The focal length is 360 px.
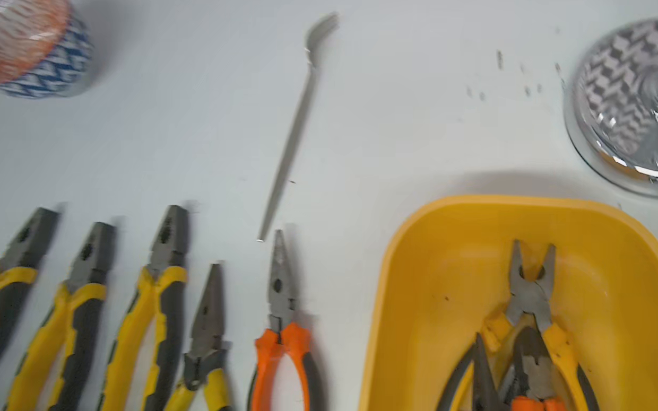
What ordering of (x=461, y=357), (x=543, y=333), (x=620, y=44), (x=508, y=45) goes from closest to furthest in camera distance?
(x=543, y=333), (x=461, y=357), (x=620, y=44), (x=508, y=45)

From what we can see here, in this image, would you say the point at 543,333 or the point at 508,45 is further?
the point at 508,45

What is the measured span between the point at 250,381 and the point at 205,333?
0.050m

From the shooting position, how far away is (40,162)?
0.462 m

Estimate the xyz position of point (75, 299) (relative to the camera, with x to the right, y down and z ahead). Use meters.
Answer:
(-0.200, 0.075, 0.351)

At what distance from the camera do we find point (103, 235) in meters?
0.376

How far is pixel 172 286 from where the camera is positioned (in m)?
0.329

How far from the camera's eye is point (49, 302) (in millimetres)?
385

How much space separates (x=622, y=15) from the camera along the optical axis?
28.8cm

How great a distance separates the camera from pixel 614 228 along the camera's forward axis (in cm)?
17.4

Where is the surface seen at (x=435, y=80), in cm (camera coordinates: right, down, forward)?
(10.2, -11.1, 33.2)

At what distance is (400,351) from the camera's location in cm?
22.1

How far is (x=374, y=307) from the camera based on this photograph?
202mm

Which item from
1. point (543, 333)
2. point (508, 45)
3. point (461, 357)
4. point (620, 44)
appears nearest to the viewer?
point (543, 333)

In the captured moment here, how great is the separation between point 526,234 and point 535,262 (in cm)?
2.5

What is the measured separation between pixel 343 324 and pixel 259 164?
0.166 meters

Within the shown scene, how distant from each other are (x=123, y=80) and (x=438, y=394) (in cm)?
45.4

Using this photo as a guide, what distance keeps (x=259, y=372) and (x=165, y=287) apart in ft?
0.367

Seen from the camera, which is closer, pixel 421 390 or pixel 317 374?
pixel 421 390

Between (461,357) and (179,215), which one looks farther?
(179,215)

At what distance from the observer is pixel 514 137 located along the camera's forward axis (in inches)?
11.03

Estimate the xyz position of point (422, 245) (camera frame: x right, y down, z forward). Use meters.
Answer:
(0.063, 0.025, 0.231)

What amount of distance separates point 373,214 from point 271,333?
0.382ft
